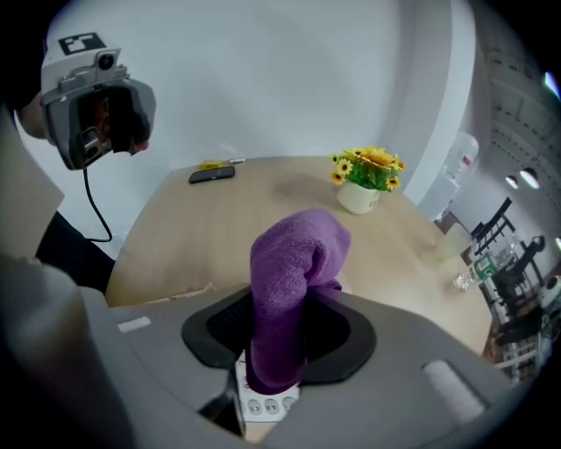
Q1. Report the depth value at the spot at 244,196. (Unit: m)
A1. It's 0.369 meters away.

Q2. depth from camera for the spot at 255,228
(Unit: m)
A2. Estimated at 0.289 meters.

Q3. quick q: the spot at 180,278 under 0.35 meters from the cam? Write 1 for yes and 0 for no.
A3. 1

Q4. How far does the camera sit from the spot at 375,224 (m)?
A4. Somewhere near 0.317 meters.

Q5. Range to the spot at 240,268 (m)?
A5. That's 0.222 meters.

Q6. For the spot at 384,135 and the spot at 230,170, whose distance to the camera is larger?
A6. Probably the spot at 384,135.

